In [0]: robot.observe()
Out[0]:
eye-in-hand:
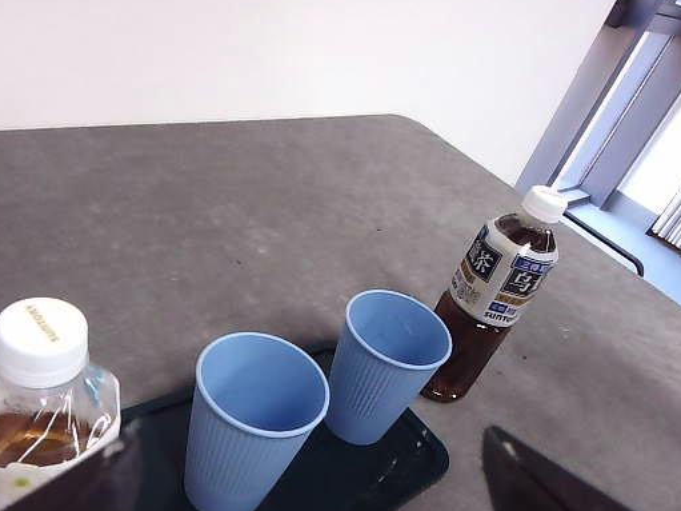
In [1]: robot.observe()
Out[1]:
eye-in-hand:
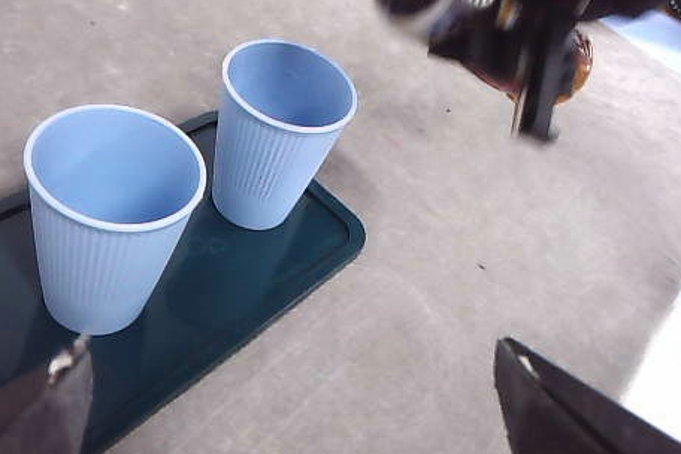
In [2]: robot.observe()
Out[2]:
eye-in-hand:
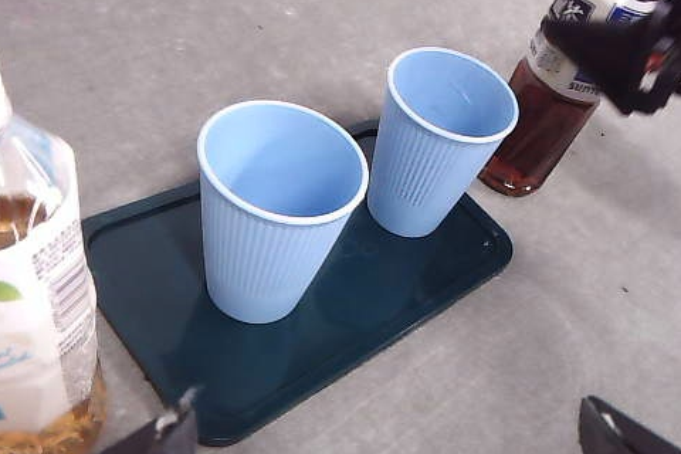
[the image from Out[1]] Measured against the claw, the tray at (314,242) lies right.
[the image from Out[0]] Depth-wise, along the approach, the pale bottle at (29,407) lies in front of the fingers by 3 inches.
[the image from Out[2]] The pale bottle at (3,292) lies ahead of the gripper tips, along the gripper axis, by 3 inches.
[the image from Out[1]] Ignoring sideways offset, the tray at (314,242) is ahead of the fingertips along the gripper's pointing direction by 13 inches.
